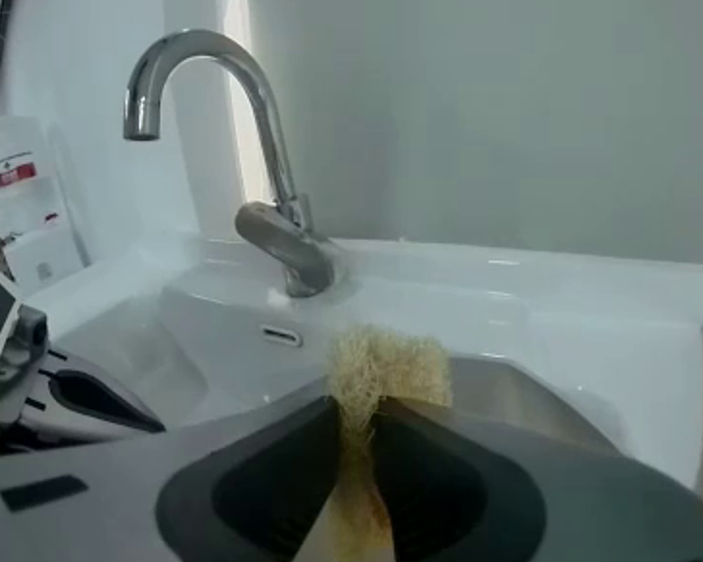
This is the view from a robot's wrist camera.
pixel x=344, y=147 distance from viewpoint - 449 millimeters.
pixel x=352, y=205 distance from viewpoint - 492 millimeters.
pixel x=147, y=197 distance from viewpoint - 515 millimeters.
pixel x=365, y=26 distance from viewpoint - 340 millimeters.
